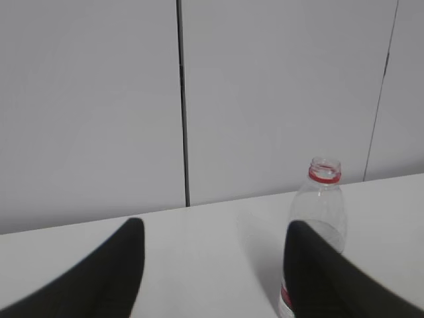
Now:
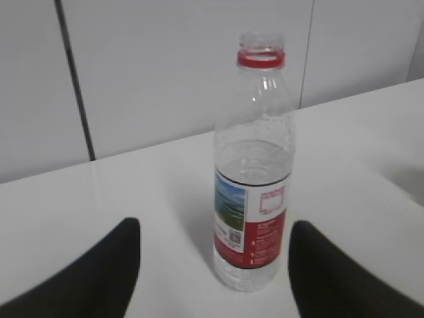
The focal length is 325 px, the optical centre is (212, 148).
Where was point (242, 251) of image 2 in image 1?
hidden
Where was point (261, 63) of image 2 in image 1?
[324, 180]
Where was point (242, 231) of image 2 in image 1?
hidden
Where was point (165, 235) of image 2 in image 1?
[242, 278]
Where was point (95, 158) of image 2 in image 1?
[189, 205]
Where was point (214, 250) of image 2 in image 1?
[281, 299]
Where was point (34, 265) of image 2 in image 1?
[151, 284]
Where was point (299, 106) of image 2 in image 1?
[363, 179]
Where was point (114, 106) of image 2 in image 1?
[209, 168]
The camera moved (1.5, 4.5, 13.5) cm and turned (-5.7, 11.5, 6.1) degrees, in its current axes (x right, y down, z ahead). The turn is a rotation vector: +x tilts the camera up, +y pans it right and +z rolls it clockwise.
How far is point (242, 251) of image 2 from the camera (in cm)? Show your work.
Same point in image 1: hidden, so can't triangulate
Estimated depth ≈ 26.3 cm
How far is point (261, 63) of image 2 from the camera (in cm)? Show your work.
Same point in image 1: (324, 180)
Lens distortion: small
With the camera's turn undone = (324, 180) rotated by (5.7, -11.5, -6.1) degrees = (256, 139)
Parallax in y = 139 - 63 = 76 px
Pixels from centre = 139 - 148 = -9 px
Depth = (focal length · move down - pixels from centre · move ahead) / parallax = (325 · 4.5 - (-9) · 13.5) / 76 = (1462.5 - (-121.5)) / 76 = 1584 / 76 = 20.8 cm
